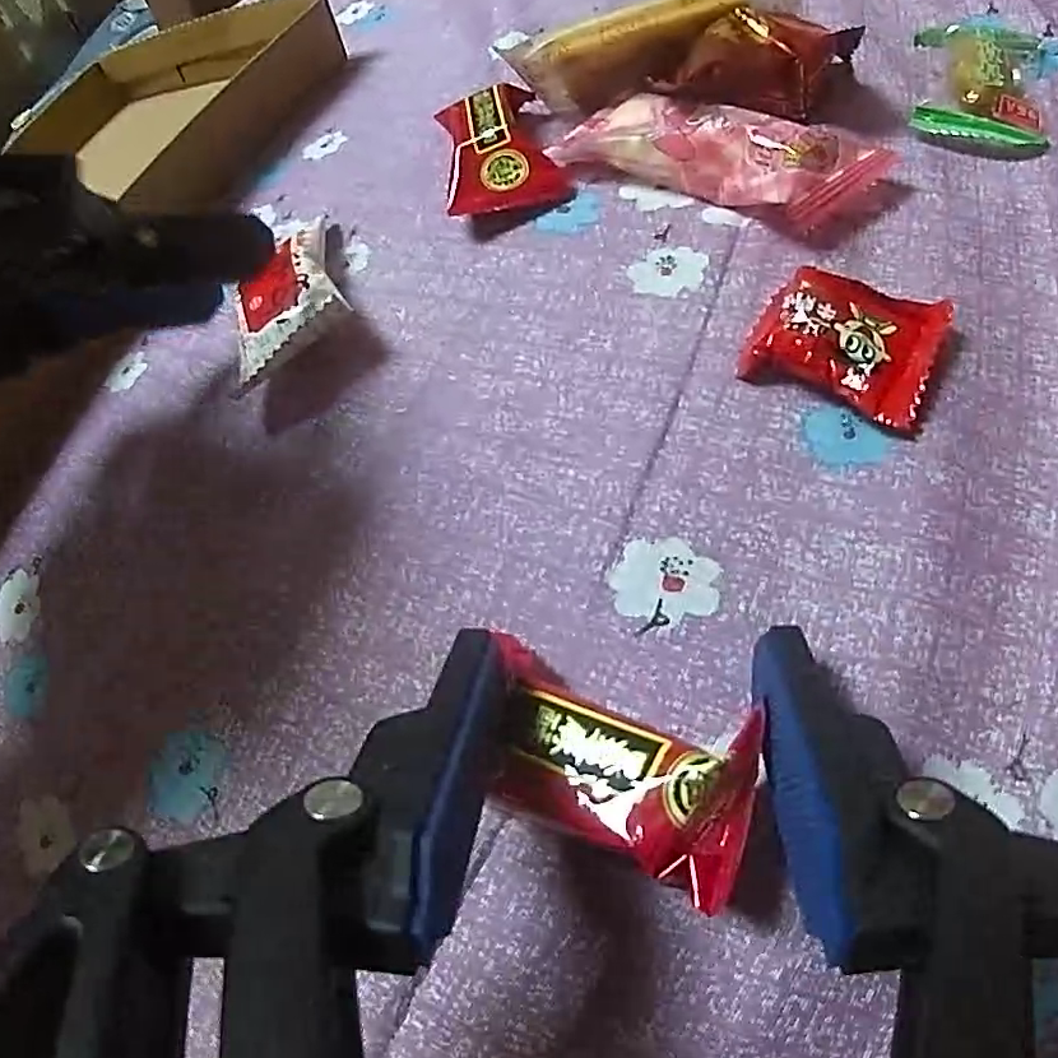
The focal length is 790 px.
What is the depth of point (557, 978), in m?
0.10
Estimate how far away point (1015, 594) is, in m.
0.12
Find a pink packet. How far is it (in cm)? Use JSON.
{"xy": [727, 158], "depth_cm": 18.5}
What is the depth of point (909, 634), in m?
0.12
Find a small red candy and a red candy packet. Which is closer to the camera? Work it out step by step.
Small red candy: at (845, 342), depth: about 14.8 cm
Red candy packet: at (622, 775), depth: about 10.8 cm
Compare the depths: 10.8 < 14.8
Answer: red candy packet
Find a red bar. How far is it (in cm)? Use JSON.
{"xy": [496, 149], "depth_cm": 21.6}
